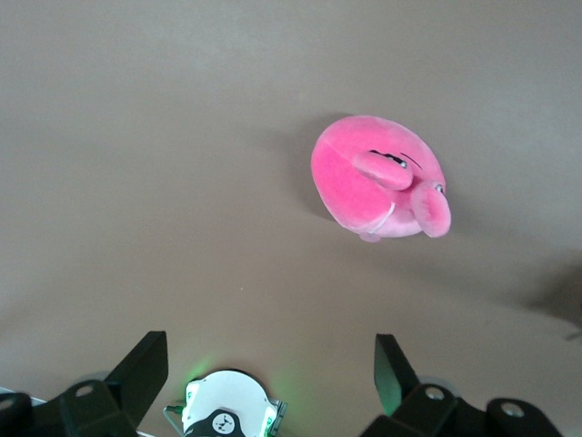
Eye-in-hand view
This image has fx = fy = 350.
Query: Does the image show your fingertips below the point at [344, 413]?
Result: no
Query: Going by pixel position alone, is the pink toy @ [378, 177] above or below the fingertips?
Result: above
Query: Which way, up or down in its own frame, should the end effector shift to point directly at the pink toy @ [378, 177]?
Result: up
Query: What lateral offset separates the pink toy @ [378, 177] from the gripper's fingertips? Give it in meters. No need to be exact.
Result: 0.10m right
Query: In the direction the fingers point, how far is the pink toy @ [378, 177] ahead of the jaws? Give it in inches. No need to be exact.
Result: roughly 8in
